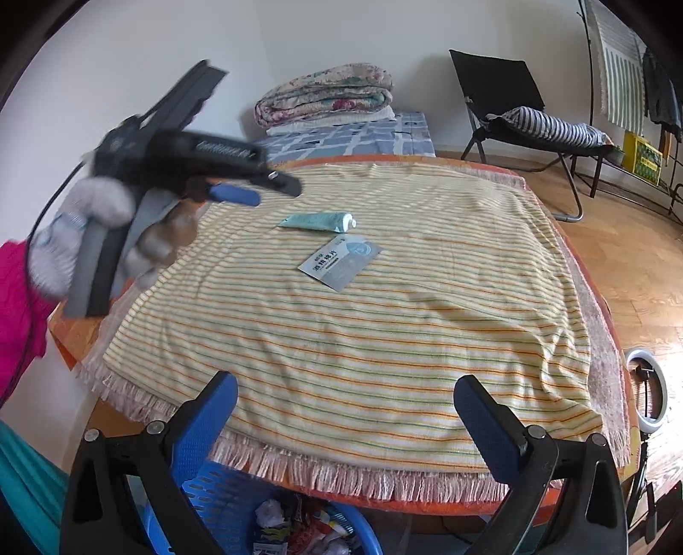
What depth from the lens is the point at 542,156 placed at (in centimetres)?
125.2

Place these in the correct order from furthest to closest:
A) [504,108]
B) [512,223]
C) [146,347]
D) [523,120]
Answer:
[504,108] → [523,120] → [512,223] → [146,347]

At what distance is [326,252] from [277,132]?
50.62 inches

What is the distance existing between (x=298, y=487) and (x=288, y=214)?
1.127 feet

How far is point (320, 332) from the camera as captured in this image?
21.9cm

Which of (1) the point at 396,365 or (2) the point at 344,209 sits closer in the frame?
(1) the point at 396,365

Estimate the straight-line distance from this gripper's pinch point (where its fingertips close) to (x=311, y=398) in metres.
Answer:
0.067

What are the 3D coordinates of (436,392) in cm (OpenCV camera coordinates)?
(6.7, 6.8, 17.0)

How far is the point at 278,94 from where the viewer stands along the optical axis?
1041 mm

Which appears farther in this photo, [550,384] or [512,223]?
[512,223]

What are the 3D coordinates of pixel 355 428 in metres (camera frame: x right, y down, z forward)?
(0.008, 0.088, 0.162)

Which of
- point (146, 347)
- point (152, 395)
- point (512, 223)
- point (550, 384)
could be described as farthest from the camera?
point (512, 223)

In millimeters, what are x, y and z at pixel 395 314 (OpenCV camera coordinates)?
(45, 15, 222)

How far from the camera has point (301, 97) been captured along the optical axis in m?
1.061

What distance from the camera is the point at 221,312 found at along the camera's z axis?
252 mm

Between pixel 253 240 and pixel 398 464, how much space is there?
0.309m

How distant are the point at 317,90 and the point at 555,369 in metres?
1.443

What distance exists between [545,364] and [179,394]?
0.313m

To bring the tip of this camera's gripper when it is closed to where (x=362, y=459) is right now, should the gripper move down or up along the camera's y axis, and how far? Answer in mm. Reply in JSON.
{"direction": "down", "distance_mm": 67}

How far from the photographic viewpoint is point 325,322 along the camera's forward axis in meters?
0.225

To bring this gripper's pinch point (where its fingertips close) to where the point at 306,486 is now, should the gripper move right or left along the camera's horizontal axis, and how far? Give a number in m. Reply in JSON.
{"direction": "left", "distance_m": 0.025}

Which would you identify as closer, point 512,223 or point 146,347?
point 146,347

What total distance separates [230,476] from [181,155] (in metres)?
0.329

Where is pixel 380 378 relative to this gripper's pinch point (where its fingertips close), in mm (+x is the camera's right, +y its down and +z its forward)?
(27, 24, 57)

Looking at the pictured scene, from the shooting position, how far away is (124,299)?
0.313 meters

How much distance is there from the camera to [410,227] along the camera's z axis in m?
0.305

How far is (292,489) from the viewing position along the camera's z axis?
14.2 cm
